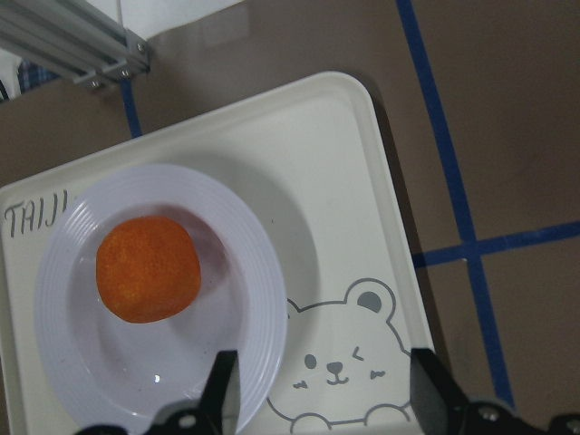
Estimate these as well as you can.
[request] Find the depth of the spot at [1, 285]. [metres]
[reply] 0.392m.
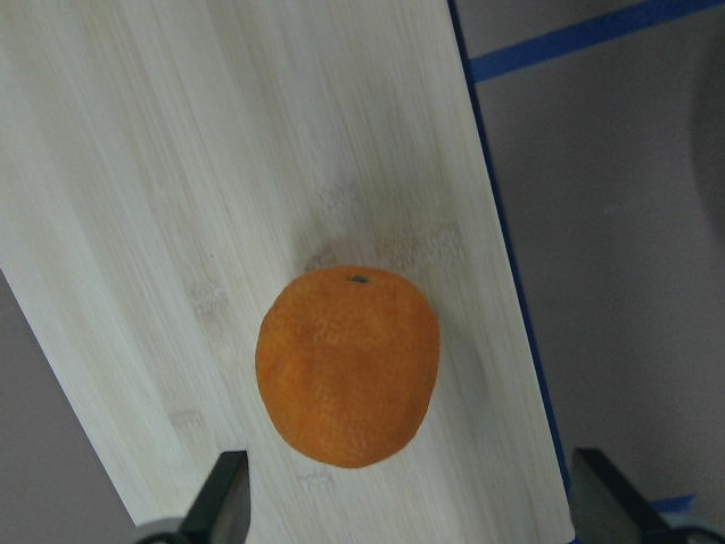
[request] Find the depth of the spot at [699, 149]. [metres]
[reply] 0.197m.
